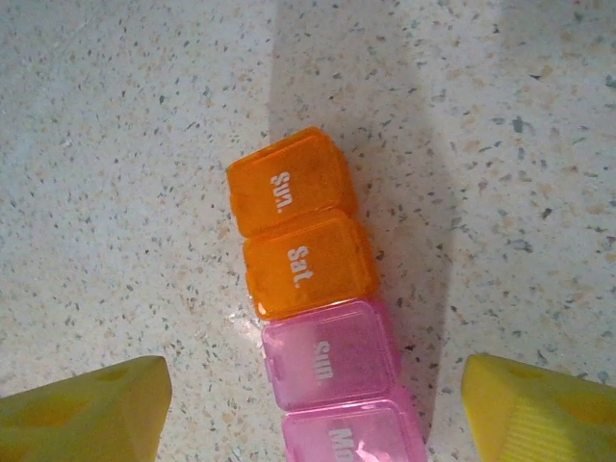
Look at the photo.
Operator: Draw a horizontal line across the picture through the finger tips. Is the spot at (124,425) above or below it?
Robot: Below.
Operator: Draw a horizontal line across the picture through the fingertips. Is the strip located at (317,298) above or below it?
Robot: Above.
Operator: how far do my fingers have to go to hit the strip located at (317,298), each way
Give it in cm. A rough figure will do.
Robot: Right 0 centimeters; up 0 centimeters; forward 3 centimeters.
